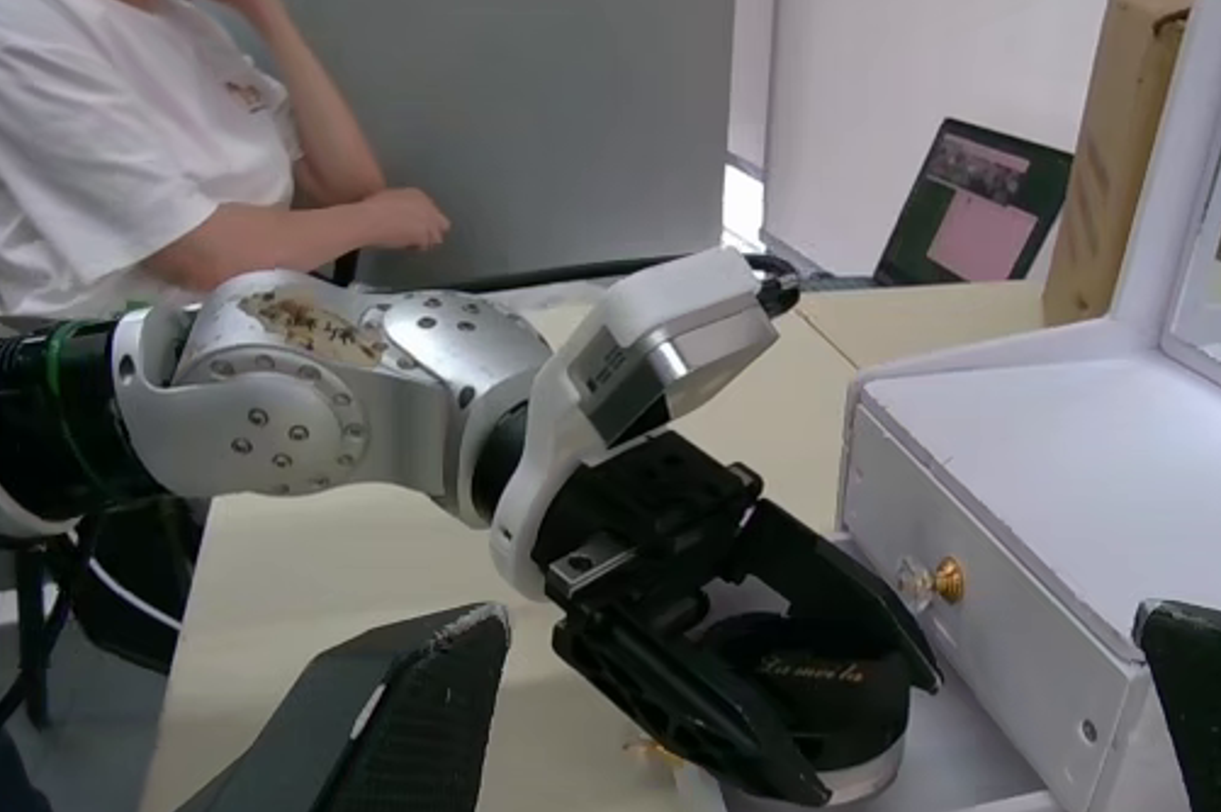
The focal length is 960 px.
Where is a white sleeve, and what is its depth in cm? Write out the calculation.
Location: (69, 139)
Edge pixels: (14, 199), (139, 102)
Apparent size = √((139 - 14)² + (199 - 102)²) = 158 px
True size ≈ 15.2 cm
Depth = focal length × true size / apparent size = 960 × 15.2 / 158 = 92.4 cm
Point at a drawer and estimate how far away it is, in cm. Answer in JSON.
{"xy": [1047, 679], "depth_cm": 25.1}
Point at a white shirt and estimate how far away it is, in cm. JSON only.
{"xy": [117, 120], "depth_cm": 92.4}
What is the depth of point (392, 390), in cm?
28.1
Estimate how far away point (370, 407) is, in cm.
28.4
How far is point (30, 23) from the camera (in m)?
0.879
